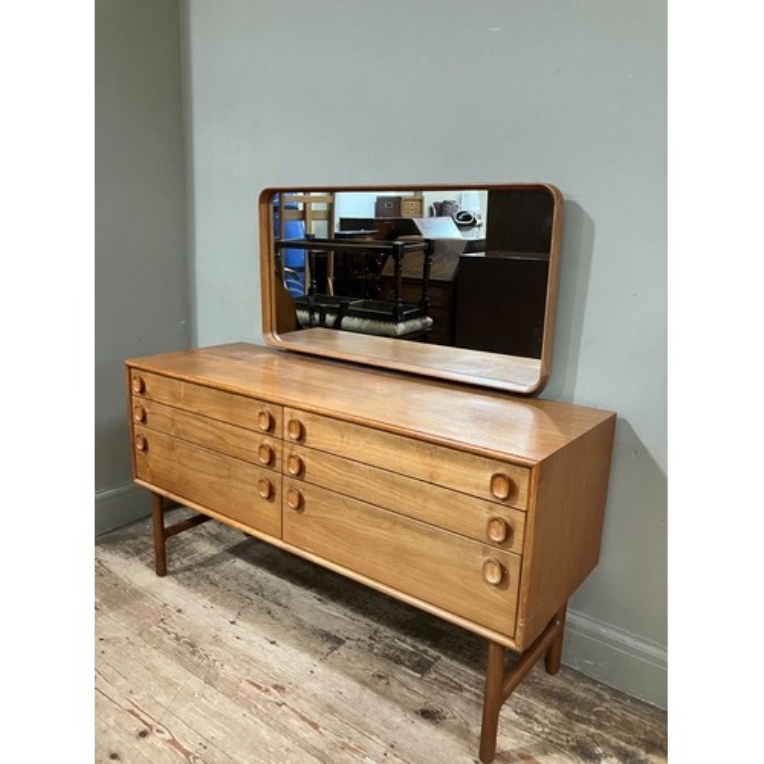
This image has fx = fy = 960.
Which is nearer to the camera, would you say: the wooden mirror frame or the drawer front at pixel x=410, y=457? the drawer front
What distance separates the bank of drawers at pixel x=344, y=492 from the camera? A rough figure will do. 8 ft
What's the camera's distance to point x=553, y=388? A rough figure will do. 8 ft
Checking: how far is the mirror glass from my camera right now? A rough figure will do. 9 ft
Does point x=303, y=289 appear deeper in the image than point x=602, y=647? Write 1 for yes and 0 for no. 1
